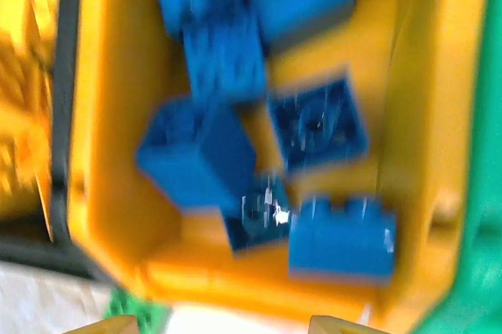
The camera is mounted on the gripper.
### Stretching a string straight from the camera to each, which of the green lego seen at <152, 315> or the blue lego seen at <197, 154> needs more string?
The green lego.

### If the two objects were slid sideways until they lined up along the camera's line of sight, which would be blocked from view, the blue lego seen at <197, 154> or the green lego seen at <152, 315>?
The green lego.

